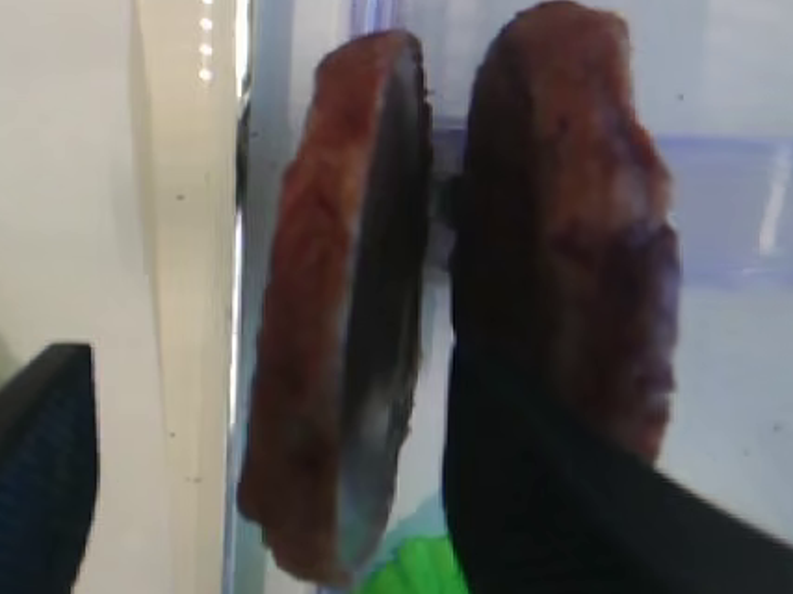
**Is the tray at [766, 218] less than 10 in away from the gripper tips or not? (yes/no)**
Yes

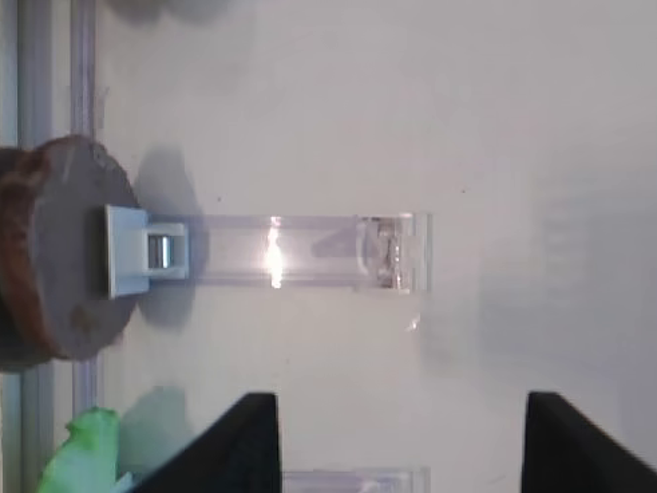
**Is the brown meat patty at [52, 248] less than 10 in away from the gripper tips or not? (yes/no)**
Yes

